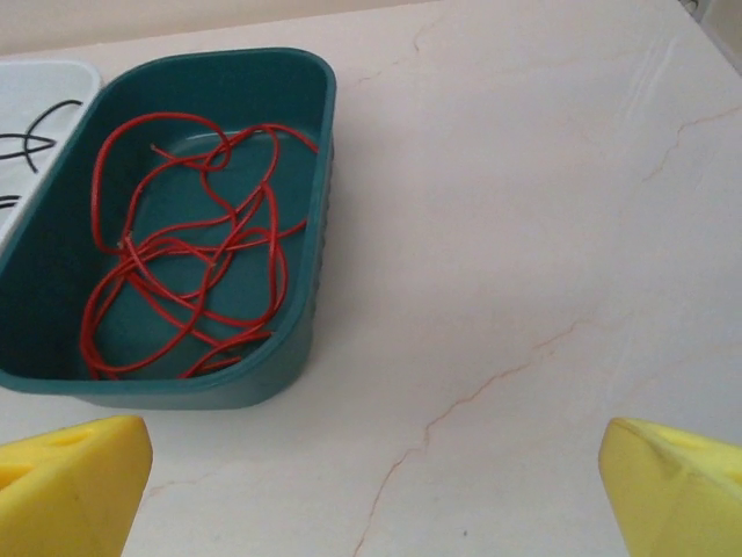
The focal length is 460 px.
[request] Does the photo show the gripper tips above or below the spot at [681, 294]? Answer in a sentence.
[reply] The gripper tips appear below the spot at [681, 294] in the photo.
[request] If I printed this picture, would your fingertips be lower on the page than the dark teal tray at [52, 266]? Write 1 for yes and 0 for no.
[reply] 1.
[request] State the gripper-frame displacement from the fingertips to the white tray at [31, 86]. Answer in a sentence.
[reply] The TCP reaches the white tray at [31, 86] after a tool-frame translation of 265 millimeters left, 48 millimeters up and 307 millimeters forward.
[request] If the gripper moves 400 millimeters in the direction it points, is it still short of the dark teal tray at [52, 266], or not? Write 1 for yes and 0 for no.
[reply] 0
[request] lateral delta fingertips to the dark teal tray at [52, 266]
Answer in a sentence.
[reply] Lining my fingers up with the dark teal tray at [52, 266] takes a sideways move of 182 millimeters left.
